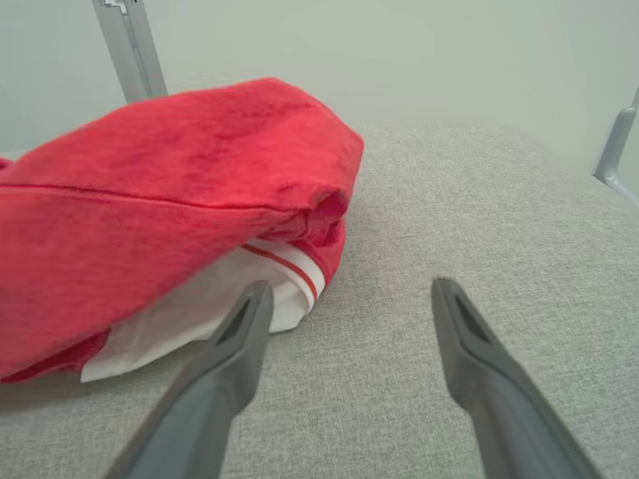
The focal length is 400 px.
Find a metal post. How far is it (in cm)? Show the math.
Location: (122, 34)
Opposite edges: (103, 37), (149, 25)
Apparent size = √((149 - 103)² + (37 - 25)²) = 48 px
Actual size ≈ 7.7 cm
Depth = focal length × actual size / apparent size = 400 × 7.7 / 48 = 64.2 cm
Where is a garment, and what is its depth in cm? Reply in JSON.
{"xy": [103, 236], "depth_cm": 15.4}
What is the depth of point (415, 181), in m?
0.340
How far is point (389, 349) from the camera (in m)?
0.209
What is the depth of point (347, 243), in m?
0.271
